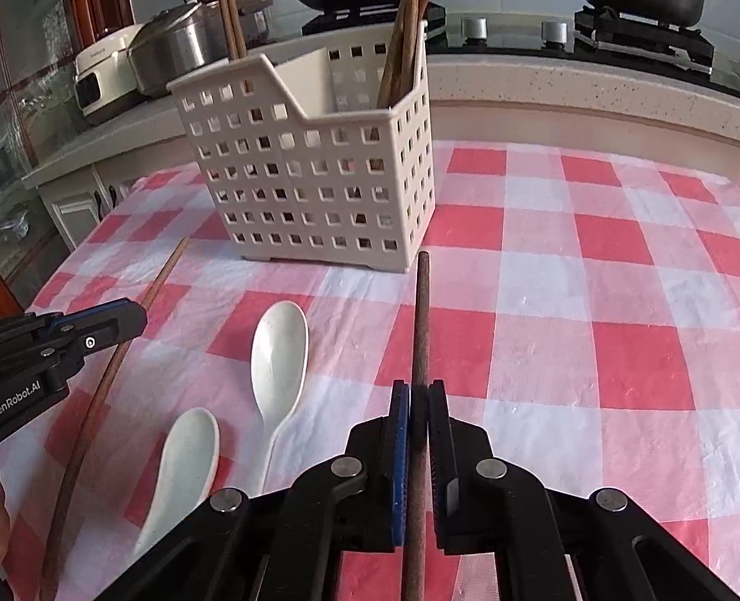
Question: Tell me the distance between the camera and the surface at (260, 176). Tell me briefly.
Answer: That's 22.5 cm.

Question: Identify the one closer to the camera: the surface at (355, 200) or the surface at (346, 116). Tell me briefly.
Answer: The surface at (346, 116) is closest.

Question: Which one is closer up, the surface at (547, 591) or the surface at (234, 22)? Tell me briefly.
Answer: Looks like the surface at (547, 591).

Question: What's the camera's distance to the surface at (562, 269)? Tell me briefly.
Answer: It's 22.4 cm away.

Question: Checking: how far is the surface at (221, 112) from my camera right now? Tell me briefly.
Answer: Roughly 19.8 cm from the viewpoint.

